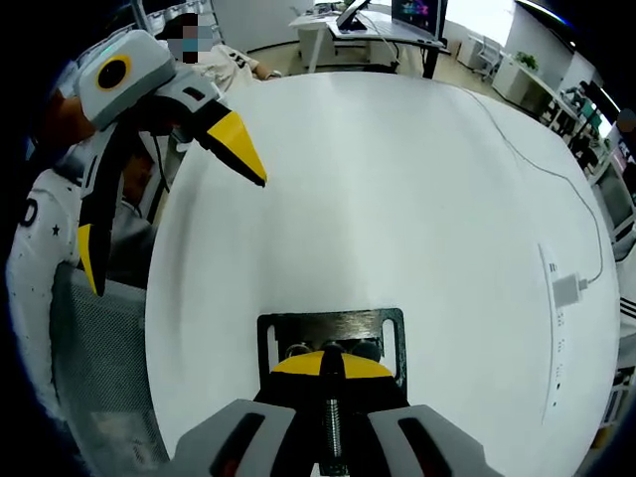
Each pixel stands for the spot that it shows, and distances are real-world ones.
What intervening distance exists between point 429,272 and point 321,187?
0.153 meters

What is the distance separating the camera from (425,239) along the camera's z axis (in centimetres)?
20.9

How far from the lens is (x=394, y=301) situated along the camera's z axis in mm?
190

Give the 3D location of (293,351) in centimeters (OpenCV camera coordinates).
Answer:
(-2.4, 7.2, 13.9)

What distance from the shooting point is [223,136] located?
0.090 m

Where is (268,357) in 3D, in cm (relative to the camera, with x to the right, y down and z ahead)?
(-5.5, 10.0, 17.7)

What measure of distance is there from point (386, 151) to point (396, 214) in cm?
9.9

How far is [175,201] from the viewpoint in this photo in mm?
250

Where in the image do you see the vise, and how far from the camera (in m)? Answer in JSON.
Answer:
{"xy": [333, 329], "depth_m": 0.144}

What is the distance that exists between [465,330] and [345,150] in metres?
0.260

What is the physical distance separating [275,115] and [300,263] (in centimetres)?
26.6

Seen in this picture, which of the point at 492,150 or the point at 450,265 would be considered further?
the point at 492,150

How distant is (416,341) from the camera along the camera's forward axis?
0.176 metres

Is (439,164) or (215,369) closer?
(215,369)

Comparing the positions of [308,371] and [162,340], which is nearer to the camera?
[308,371]

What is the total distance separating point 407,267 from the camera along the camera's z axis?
20.0 cm

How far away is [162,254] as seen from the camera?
0.221 meters

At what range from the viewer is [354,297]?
7.63 inches
